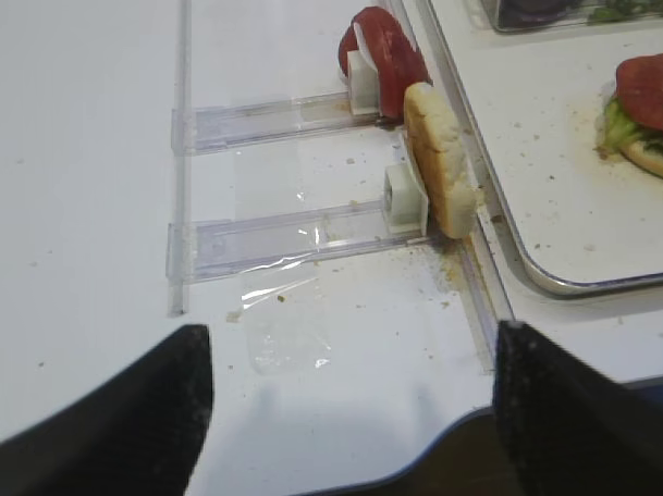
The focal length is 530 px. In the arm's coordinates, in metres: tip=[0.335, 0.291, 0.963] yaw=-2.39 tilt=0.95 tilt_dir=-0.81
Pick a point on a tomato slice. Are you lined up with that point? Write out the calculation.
Tomato slice: at (655, 93)
Spot straight below the gripper: (356, 475)
Gap right in the picture ~ 0.189 m
Gap up in the picture ~ 0.211 m
Picture right, in the arm's axes = (cos(yaw), sin(yaw)) = (cos(-2.39), sin(-2.39)) = (-0.731, -0.683)
Picture up, in the arm's axes = (-sin(yaw), cos(yaw)) = (0.683, -0.731)
Move = gap right * picture right + gap up * picture up = 0.189 * (-0.731, -0.683) + 0.211 * (0.683, -0.731) = (0.006, -0.283) m
New position = tip + move = (0.335, 0.291) + (0.006, -0.283) = (0.341, 0.008) m
Distance to move = sqrt(0.006**2 + (-0.283)**2) = 0.283 m
Lined up (within 0.02 m)? 0.283 >= 0.02, so no
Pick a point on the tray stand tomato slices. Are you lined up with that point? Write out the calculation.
Tray stand tomato slices: at (381, 49)
Spot straight below the gripper: (356, 475)
Gap right in the picture ~ 0.020 m
Gap up in the picture ~ 0.237 m
Picture right, in the arm's axes = (cos(yaw), sin(yaw)) = (cos(-2.39), sin(-2.39)) = (-0.731, -0.683)
Picture up, in the arm's axes = (-sin(yaw), cos(yaw)) = (0.683, -0.731)
Move = gap right * picture right + gap up * picture up = 0.020 * (-0.731, -0.683) + 0.237 * (0.683, -0.731) = (0.147, -0.187) m
New position = tip + move = (0.335, 0.291) + (0.147, -0.187) = (0.482, 0.104) m
Distance to move = sqrt(0.147**2 + (-0.187)**2) = 0.238 m
Lined up (within 0.02 m)? 0.238 >= 0.02, so no
